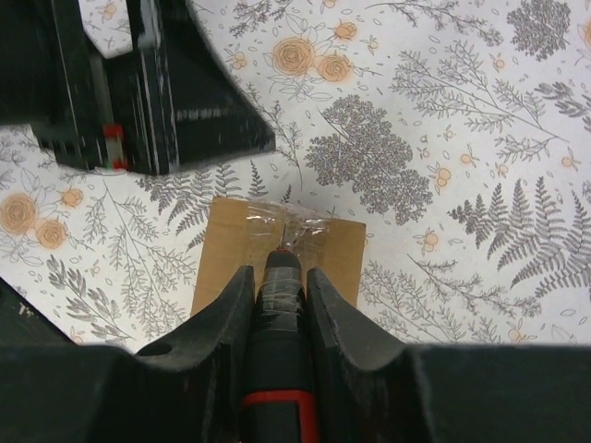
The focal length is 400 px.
In camera coordinates, the spot at x=147, y=304 has a depth of 36 cm.
The range from the camera to the spot at x=468, y=141 is 36 cm.
The range from the camera to the spot at x=387, y=282 is 35 cm.
Going straight from the spot at x=147, y=304 to the spot at x=468, y=141 covers 33 cm.
The distance from the camera to the spot at x=488, y=166 comes out to 36 cm.
Seen from the camera, the spot at x=50, y=104 lies at a depth of 17 cm.
